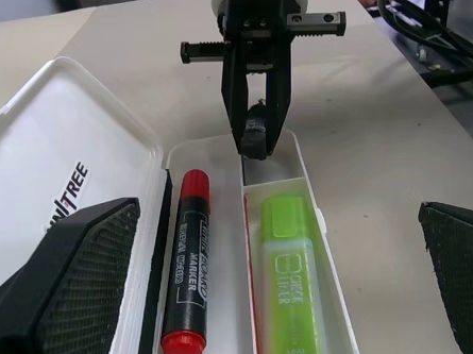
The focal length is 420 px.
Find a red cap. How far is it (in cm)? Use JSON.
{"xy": [183, 346], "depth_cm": 16.9}
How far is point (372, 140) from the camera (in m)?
0.288
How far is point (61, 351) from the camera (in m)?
0.063
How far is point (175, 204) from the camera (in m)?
0.253
